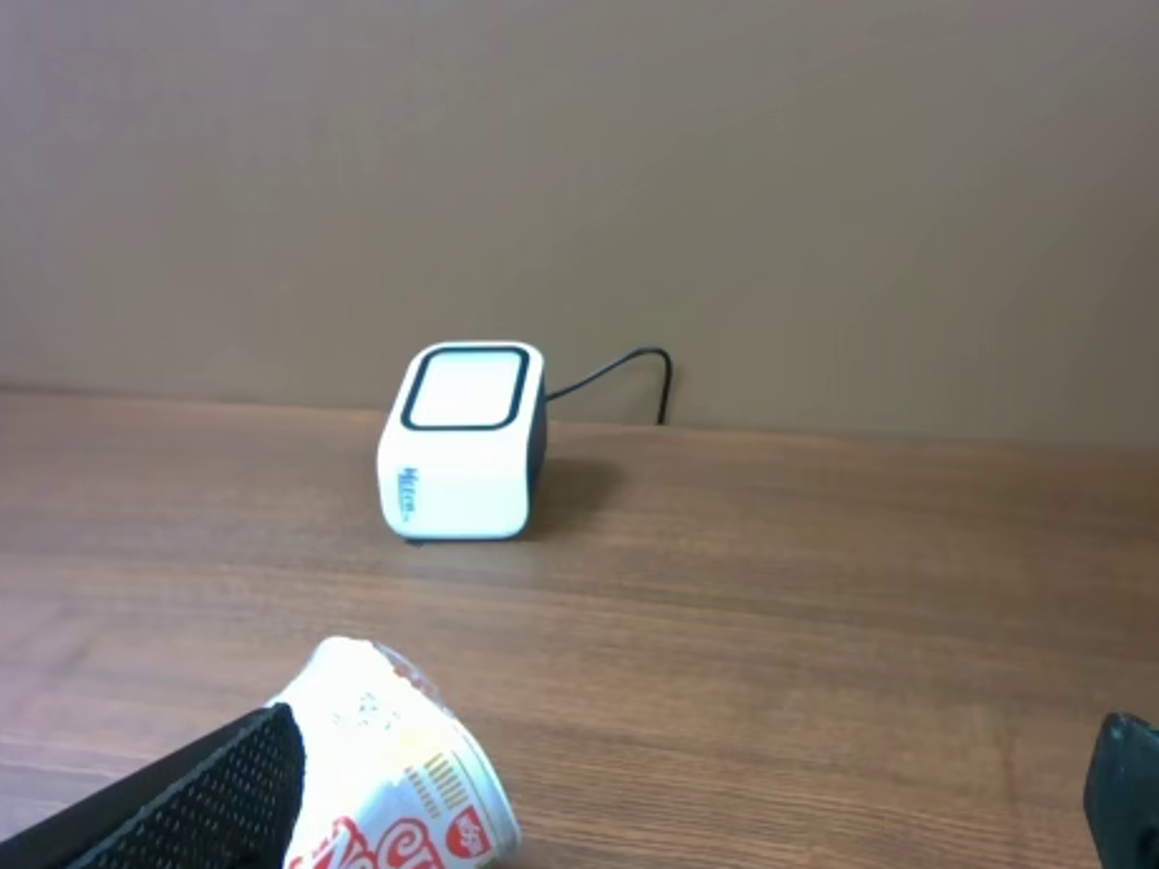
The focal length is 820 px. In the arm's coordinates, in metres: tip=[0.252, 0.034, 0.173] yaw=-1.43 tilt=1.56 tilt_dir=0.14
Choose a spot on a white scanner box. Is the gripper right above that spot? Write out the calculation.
White scanner box: pixel (464, 439)
Where the gripper would land: below the image
Offset right in the image ≈ -0.139 m
Offset up in the image ≈ 0.364 m
Image right, in the arm's axes = (cos(yaw), sin(yaw)) = (cos(-1.43), sin(-1.43)) = (0.140, -0.990)
Image up, in the arm's axes = (-sin(yaw), cos(yaw)) = (0.990, 0.140)
Move = offset right × image right + offset up × image up = -0.139 × (0.140, -0.990) + 0.364 × (0.990, 0.140) = (0.341, 0.189) m
Goal = tip + move = (0.252, 0.034) + (0.341, 0.189) = (0.593, 0.223) m
Length of the move = √(0.341² + 0.189²) = 0.390 m
Lined up (within 0.02 m)? 0.390 ≥ 0.02, so no
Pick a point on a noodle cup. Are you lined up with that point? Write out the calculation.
Noodle cup: pixel (394, 812)
Where the gripper would land: below the image
Offset right in the image ≈ -0.085 m
Offset up in the image ≈ 0.088 m
Image right, in the arm's axes = (cos(yaw), sin(yaw)) = (cos(-1.43), sin(-1.43)) = (0.140, -0.990)
Image up, in the arm's axes = (-sin(yaw), cos(yaw)) = (0.990, 0.140)
Move = offset right × image right + offset up × image up = -0.085 × (0.140, -0.990) + 0.088 × (0.990, 0.140) = (0.075, 0.096) m
Goal = tip + move = (0.252, 0.034) + (0.075, 0.096) = (0.327, 0.130) m
Length of the move = √(0.075² + 0.096²) = 0.122 m
Lined up (within 0.02 m)? 0.122 ≥ 0.02, so no
